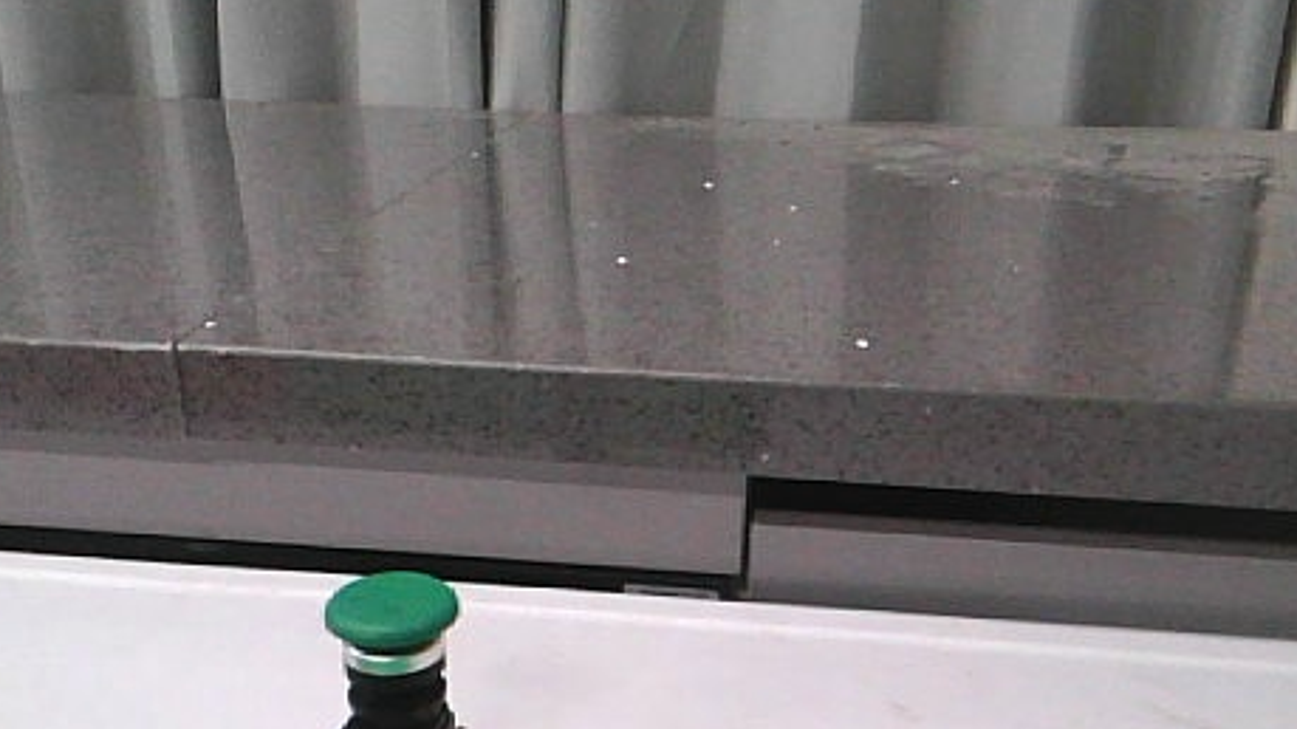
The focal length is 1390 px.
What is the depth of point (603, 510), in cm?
56.0
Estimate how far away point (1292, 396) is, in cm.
49.9
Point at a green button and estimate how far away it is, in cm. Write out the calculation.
Location: (385, 611)
Edge pixels: (326, 611), (456, 611)
Size in the image = 456 − 326 = 130 px
Physical size ≈ 3.6 cm
Depth = focal length × physical size ÷ size in the image = 1390 × 3.6 ÷ 130 = 38.5 cm
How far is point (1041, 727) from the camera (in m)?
0.479
